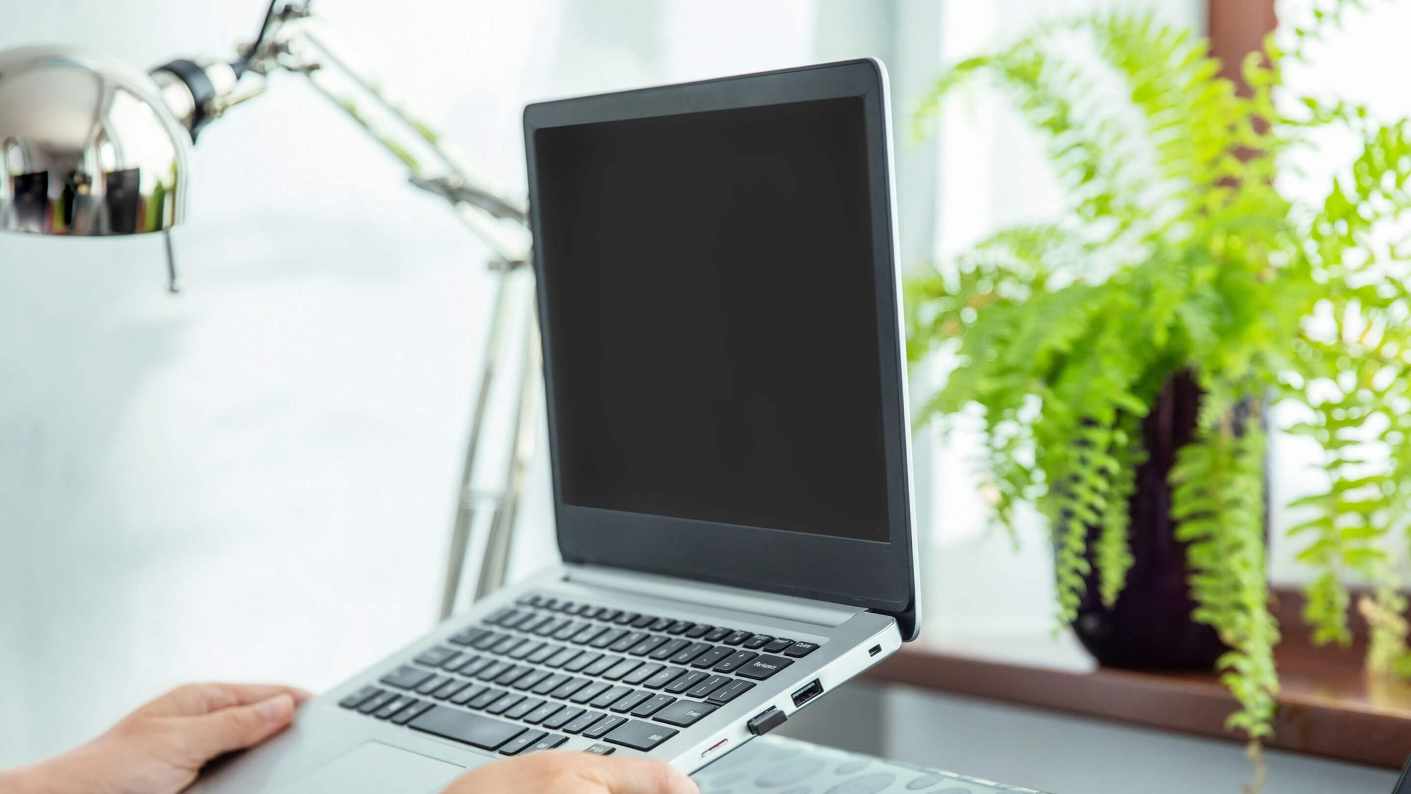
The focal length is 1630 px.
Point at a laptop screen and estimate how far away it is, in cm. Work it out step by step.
Position in the image: (716, 318)
Endpoints: (678, 114), (758, 526)
Size in pixels = √((758 - 678)² + (526 - 114)²) = 420 px
Physical size ≈ 17.9 cm
Distance from the camera = focal length · physical size / size in pixels = 1630 · 17.9 / 420 = 69.5 cm
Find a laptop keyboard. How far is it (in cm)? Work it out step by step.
Position in the image: (572, 676)
Endpoints: (339, 701), (817, 646)
Size in pixels = √((817 - 339)² + (701 - 646)²) = 481 px
Physical size ≈ 19.7 cm
Distance from the camera = focal length · physical size / size in pixels = 1630 · 19.7 / 481 = 66.8 cm
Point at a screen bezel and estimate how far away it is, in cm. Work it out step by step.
Position in the image: (744, 543)
Endpoints: (735, 76), (773, 589)
Size in pixels = √((773 - 735)² + (589 - 76)²) = 514 px
Physical size ≈ 21.1 cm
Distance from the camera = focal length · physical size / size in pixels = 1630 · 21.1 / 514 = 66.9 cm
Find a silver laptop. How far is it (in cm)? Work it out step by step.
Position in the image: (675, 451)
Endpoints: (432, 790), (855, 61)
Size in pixels = √((855 - 432)² + (790 - 61)²) = 843 px
Physical size ≈ 35.3 cm
Distance from the camera = focal length · physical size / size in pixels = 1630 · 35.3 / 843 = 68.3 cm
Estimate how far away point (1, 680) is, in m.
0.813
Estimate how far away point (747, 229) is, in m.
0.679
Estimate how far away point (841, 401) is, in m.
0.649
